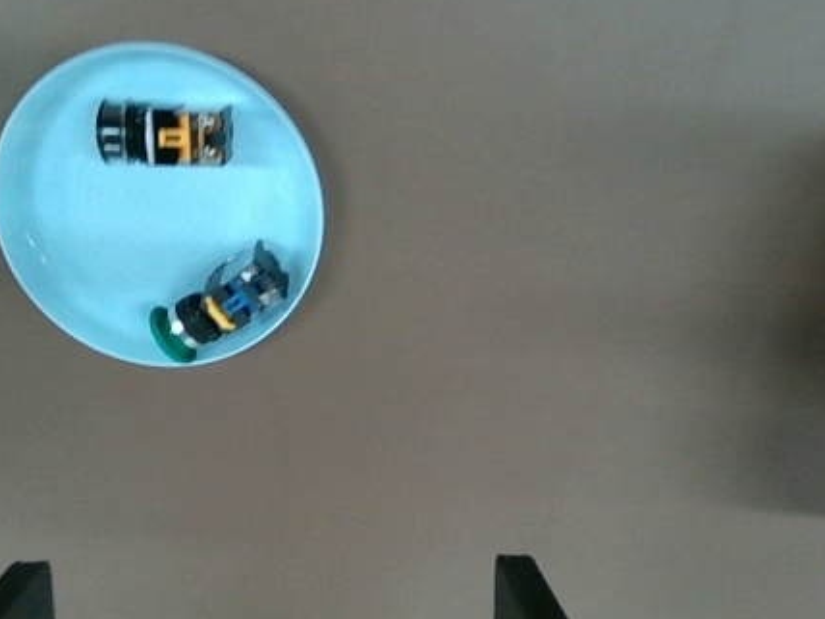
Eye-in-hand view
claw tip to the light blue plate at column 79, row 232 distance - 31.7 cm.
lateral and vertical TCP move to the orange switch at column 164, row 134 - Left: 7.2 cm, up: 12.2 cm.
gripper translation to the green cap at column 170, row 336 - Left: 7.9 cm, up: 1.2 cm, forward: 26.6 cm.
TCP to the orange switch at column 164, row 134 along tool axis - 22.7 cm.
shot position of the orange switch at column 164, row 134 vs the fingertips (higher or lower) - Higher.
